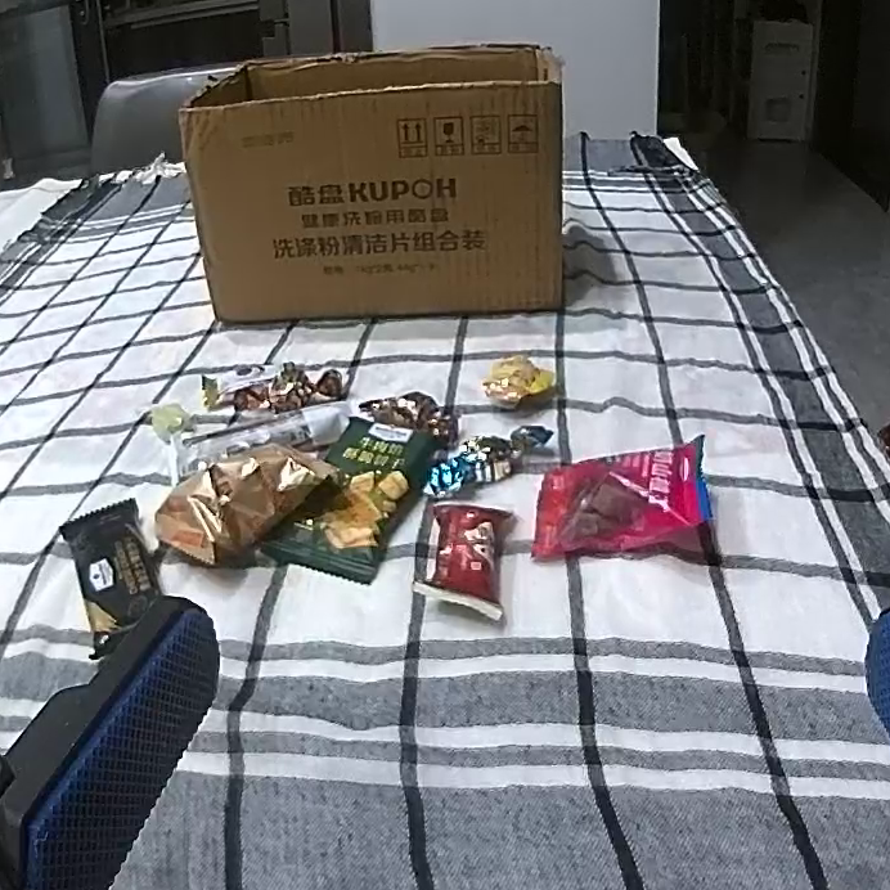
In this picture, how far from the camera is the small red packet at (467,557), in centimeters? around 30.1 centimeters
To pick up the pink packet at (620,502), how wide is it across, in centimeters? around 3.9 centimeters
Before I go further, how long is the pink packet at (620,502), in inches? around 2.9 inches
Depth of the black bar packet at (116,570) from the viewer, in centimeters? around 29.9 centimeters
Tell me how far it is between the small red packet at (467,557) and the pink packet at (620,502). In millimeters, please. around 68 millimeters
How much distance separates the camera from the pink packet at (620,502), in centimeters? around 32.4 centimeters
